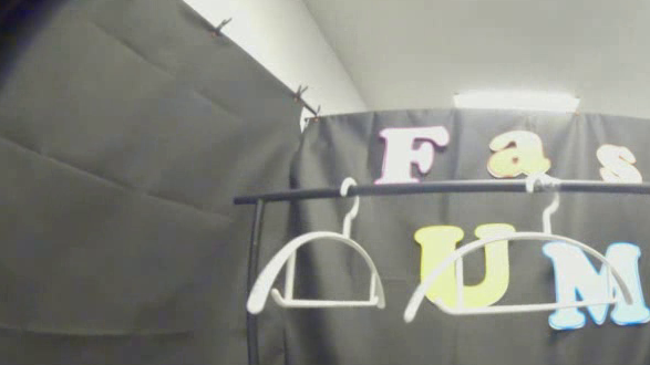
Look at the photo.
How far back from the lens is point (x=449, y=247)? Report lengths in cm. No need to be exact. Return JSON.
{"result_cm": 106}
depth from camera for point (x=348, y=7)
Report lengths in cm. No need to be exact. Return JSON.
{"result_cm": 253}
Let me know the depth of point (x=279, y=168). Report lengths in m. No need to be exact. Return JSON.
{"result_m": 1.51}
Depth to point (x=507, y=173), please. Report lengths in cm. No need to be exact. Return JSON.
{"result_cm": 116}
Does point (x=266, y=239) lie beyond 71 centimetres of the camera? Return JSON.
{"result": true}
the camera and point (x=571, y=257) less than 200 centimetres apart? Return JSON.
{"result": true}
